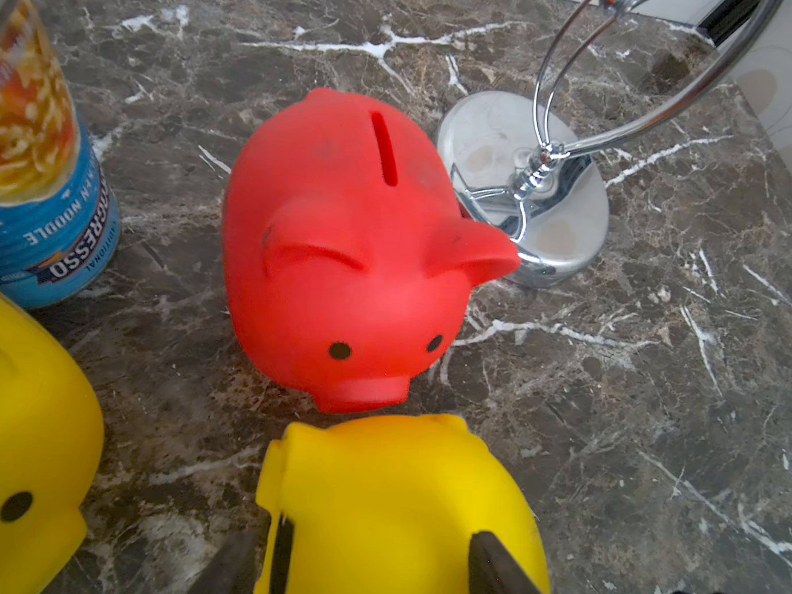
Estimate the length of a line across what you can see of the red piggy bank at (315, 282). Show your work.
Real size: about 10.1 cm
Edge pixels: (250, 360), (432, 145)
Size in pixels = sqrt((432 - 250)^2 + (360 - 145)^2) = 282 px
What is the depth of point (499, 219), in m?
0.254
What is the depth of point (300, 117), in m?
0.135
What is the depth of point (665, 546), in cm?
24.0
